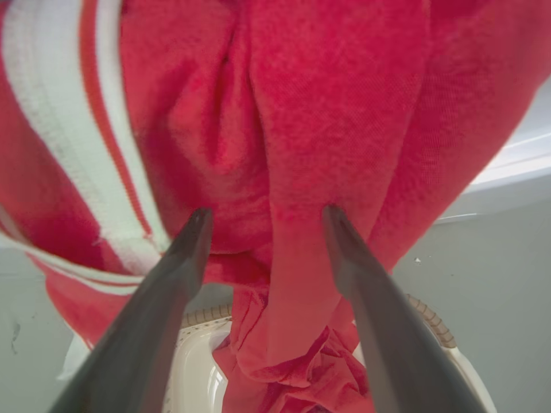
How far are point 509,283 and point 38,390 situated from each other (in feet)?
2.15

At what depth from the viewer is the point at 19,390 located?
1.087ft

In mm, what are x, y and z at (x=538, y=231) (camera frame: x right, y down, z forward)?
(419, 40, 440)

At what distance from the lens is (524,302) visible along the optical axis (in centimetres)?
41.0

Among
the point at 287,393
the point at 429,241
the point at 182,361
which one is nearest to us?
the point at 287,393

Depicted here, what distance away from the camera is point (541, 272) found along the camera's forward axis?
42.3 centimetres

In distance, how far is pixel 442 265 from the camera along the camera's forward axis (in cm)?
41.8

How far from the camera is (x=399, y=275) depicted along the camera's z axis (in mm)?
411

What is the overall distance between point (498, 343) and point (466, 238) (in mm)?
151

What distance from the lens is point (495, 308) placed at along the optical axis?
1.331 ft

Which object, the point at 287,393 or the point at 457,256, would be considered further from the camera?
the point at 457,256

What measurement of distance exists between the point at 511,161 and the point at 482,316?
35.5cm

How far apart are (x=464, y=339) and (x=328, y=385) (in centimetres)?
24.0

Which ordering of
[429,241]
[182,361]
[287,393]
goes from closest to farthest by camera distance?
[287,393], [182,361], [429,241]

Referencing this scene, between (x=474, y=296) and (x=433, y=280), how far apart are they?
0.213 ft

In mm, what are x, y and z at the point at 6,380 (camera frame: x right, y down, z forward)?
(-336, 218, 334)

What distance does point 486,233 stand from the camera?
434 millimetres

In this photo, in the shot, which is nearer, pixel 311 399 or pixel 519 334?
pixel 311 399

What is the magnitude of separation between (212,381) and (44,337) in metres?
0.22

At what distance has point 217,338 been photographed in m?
0.35

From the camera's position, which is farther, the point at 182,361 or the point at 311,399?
the point at 182,361

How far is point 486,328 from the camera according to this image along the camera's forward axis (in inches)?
15.66

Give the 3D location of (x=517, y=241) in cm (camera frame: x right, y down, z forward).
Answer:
(37.9, 5.4, 43.4)
